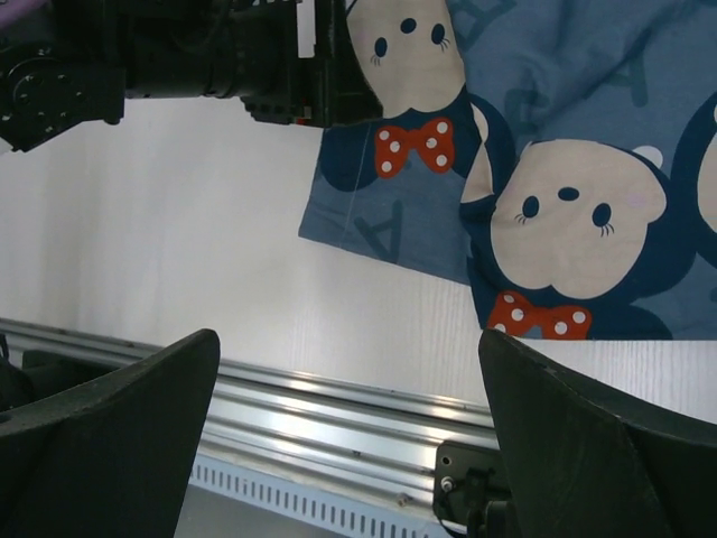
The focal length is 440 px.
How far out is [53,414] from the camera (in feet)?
0.248

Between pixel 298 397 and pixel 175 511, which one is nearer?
pixel 175 511

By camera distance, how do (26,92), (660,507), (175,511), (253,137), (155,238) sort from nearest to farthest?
(660,507)
(175,511)
(26,92)
(253,137)
(155,238)

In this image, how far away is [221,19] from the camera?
267 millimetres

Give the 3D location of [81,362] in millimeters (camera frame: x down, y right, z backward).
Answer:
(122, -376, -589)

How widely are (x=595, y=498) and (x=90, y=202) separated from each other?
0.659m

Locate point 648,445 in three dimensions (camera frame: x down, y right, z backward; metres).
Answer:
(0.026, 0.043, -0.065)

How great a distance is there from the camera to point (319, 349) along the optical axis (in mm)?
450

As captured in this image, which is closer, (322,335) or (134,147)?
(322,335)

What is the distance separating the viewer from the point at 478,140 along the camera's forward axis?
1.260 ft

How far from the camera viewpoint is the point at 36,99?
0.225 metres

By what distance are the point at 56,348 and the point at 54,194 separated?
0.711 feet

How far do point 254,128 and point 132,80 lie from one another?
0.221 meters

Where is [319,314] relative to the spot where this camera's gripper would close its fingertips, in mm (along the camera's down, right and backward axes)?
(22, -36, -300)

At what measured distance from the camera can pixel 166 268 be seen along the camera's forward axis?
1.737ft

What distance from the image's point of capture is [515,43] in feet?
1.052

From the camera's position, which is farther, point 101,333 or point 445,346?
point 101,333

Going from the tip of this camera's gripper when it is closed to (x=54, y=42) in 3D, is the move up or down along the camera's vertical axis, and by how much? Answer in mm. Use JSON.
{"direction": "up", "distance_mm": 135}

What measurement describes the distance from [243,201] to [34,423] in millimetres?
431

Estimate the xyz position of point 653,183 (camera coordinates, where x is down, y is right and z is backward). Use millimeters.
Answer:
(-69, 228, -335)

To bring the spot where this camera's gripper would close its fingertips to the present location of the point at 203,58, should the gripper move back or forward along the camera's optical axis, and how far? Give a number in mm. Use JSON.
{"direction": "forward", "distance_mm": 132}

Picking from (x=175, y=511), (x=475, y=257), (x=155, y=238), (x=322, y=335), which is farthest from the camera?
(x=155, y=238)

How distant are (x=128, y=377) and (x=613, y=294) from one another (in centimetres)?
35.7

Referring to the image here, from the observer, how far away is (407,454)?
1.367 feet

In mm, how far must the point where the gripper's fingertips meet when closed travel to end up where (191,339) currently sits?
50

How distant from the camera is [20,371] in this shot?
1.746 ft

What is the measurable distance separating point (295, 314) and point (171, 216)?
0.665ft
